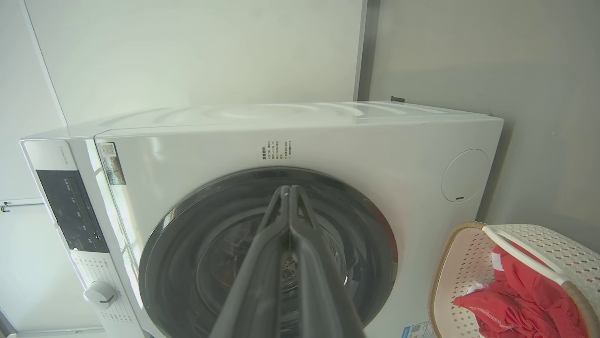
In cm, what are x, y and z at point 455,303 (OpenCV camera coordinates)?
(31.4, 23.6, 46.1)

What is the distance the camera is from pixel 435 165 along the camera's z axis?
0.433 metres

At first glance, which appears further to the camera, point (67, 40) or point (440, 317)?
point (67, 40)

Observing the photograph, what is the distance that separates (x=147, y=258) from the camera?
398 mm

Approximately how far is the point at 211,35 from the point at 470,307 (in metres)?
1.022

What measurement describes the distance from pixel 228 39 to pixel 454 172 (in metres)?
0.797

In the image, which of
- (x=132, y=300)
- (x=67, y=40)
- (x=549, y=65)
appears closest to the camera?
(x=549, y=65)

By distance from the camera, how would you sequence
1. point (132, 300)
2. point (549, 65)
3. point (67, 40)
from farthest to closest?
point (67, 40), point (132, 300), point (549, 65)

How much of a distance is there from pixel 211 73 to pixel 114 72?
12.34 inches

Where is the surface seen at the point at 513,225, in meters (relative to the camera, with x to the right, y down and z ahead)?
(0.359, 0.065, 0.379)

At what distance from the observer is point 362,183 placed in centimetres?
42.2

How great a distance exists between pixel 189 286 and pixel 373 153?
16.94 inches

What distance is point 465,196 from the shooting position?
46.9 centimetres

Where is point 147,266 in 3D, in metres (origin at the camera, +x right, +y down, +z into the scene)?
(-0.269, 0.141, 0.401)

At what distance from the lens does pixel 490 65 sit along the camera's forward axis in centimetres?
47.7

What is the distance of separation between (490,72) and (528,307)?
1.496 feet

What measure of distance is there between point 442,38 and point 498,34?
0.179 meters

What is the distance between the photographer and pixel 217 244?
17.38 inches

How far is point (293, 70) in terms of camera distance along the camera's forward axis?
2.812 ft

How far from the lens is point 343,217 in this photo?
430 millimetres

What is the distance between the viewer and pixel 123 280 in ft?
1.495

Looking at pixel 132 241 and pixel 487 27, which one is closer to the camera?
pixel 132 241

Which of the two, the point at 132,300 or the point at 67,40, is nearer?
the point at 132,300
